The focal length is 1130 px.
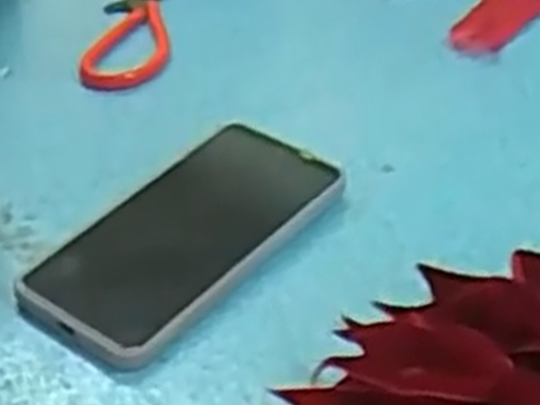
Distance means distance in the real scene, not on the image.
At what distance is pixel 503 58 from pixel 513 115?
0.06 metres

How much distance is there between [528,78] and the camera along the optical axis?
653 millimetres

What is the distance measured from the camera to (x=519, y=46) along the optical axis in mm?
684

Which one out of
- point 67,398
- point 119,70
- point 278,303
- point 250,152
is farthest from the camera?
point 119,70

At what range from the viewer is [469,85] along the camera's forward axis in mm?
645

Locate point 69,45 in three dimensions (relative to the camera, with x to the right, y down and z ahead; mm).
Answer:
(-121, -95, 677)

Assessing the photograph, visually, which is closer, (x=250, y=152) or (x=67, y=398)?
(x=67, y=398)

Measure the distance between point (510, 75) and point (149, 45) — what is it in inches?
8.30

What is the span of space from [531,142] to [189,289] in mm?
214

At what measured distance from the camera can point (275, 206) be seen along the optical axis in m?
0.54

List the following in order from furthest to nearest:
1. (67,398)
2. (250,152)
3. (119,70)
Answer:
1. (119,70)
2. (250,152)
3. (67,398)

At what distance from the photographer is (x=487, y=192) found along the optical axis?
0.57 m

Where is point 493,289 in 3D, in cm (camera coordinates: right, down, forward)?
(9.5, 3.7, 49.2)

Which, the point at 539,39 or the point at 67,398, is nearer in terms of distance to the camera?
the point at 67,398

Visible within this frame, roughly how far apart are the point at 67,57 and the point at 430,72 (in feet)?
0.70

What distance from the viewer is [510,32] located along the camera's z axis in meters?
0.70

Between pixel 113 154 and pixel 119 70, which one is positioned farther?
pixel 119 70

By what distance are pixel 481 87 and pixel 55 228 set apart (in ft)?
0.84

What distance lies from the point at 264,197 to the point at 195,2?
0.22 metres

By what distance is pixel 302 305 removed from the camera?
51.6 cm

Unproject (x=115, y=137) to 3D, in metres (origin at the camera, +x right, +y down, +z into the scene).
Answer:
(-0.083, -0.035, 0.600)

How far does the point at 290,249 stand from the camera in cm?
53.7

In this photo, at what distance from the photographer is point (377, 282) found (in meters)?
0.53
